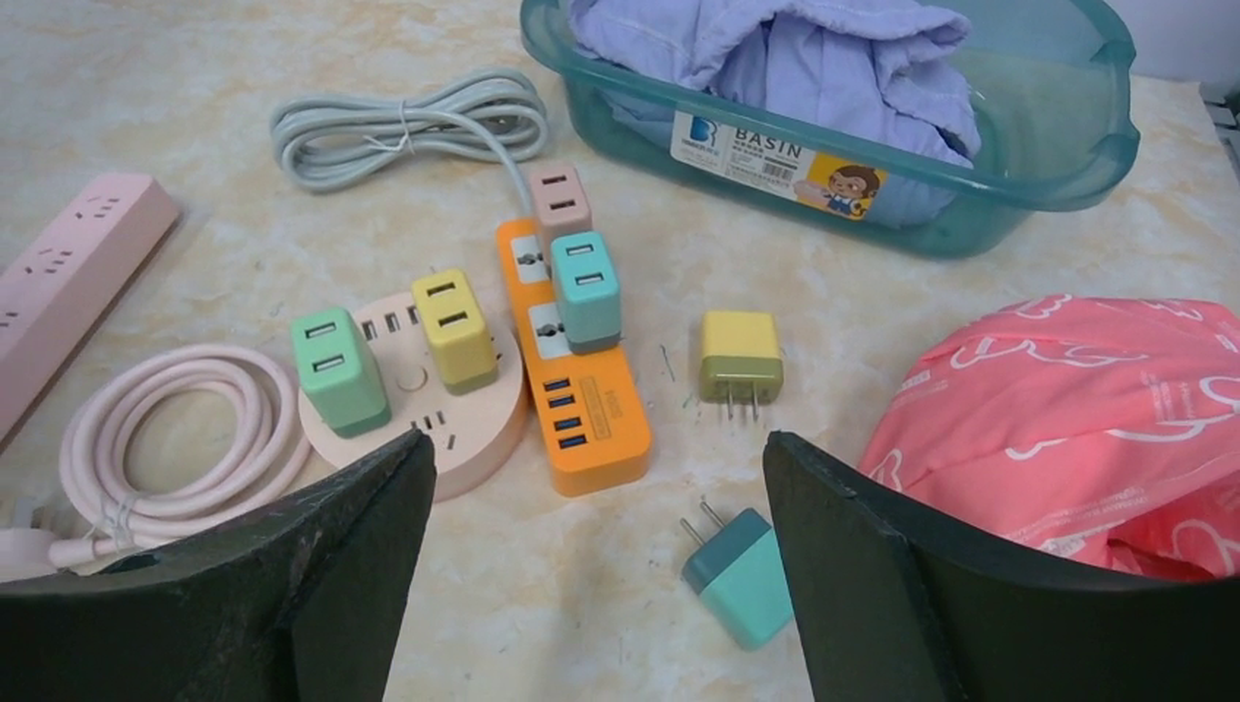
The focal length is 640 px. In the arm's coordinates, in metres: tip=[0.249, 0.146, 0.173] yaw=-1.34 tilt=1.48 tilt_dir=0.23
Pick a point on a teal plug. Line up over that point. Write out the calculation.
Teal plug: pixel (734, 569)
Going straight down, the gripper lands at: (603, 610)
Offset right in the image ≈ 0.055 m
Offset up in the image ≈ 0.010 m
Image right, in the arm's axes = (cos(yaw), sin(yaw)) = (cos(-1.34), sin(-1.34)) = (0.229, -0.973)
Image up, in the arm's axes = (-sin(yaw), cos(yaw)) = (0.973, 0.229)
Move = offset right × image right + offset up × image up = 0.055 × (0.229, -0.973) + 0.010 × (0.973, 0.229) = (0.022, -0.051) m
New position = tip + move = (0.249, 0.146) + (0.022, -0.051) = (0.271, 0.095) m
Distance to move = √(0.022² + (-0.051)²) = 0.056 m
Lined up already (within 0.02 m)? 0.056 ≥ 0.02, so no
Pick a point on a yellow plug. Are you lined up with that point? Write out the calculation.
Yellow plug: pixel (454, 322)
Going straight down, the gripper lands at: (603, 610)
Offset right in the image ≈ -0.065 m
Offset up in the image ≈ 0.099 m
Image right, in the arm's axes = (cos(yaw), sin(yaw)) = (cos(-1.34), sin(-1.34)) = (0.229, -0.973)
Image up, in the arm's axes = (-sin(yaw), cos(yaw)) = (0.973, 0.229)
Move = offset right × image right + offset up × image up = -0.065 × (0.229, -0.973) + 0.099 × (0.973, 0.229) = (0.081, 0.086) m
New position = tip + move = (0.249, 0.146) + (0.081, 0.086) = (0.330, 0.232) m
Distance to move = √(0.081² + 0.086²) = 0.118 m
Lined up (within 0.02 m)? 0.118 ≥ 0.02, so no
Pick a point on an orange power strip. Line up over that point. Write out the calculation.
Orange power strip: pixel (587, 401)
Going straight down, the gripper lands at: (603, 610)
Offset right in the image ≈ -0.008 m
Offset up in the image ≈ 0.086 m
Image right, in the arm's axes = (cos(yaw), sin(yaw)) = (cos(-1.34), sin(-1.34)) = (0.229, -0.973)
Image up, in the arm's axes = (-sin(yaw), cos(yaw)) = (0.973, 0.229)
Move = offset right × image right + offset up × image up = -0.008 × (0.229, -0.973) + 0.086 × (0.973, 0.229) = (0.082, 0.027) m
New position = tip + move = (0.249, 0.146) + (0.082, 0.027) = (0.331, 0.173) m
Distance to move = √(0.082² + 0.027²) = 0.086 m
Lined up already (within 0.02 m)? 0.086 ≥ 0.02, so no
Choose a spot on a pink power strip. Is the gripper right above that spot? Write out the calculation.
Pink power strip: pixel (66, 277)
Going straight down, the gripper lands at: (603, 610)
Offset right in the image ≈ -0.292 m
Offset up in the image ≈ 0.161 m
Image right, in the arm's axes = (cos(yaw), sin(yaw)) = (cos(-1.34), sin(-1.34)) = (0.229, -0.973)
Image up, in the arm's axes = (-sin(yaw), cos(yaw)) = (0.973, 0.229)
Move = offset right × image right + offset up × image up = -0.292 × (0.229, -0.973) + 0.161 × (0.973, 0.229) = (0.090, 0.321) m
New position = tip + move = (0.249, 0.146) + (0.090, 0.321) = (0.339, 0.467) m
Distance to move = √(0.090² + 0.321²) = 0.333 m
Lined up (within 0.02 m)? 0.333 ≥ 0.02, so no
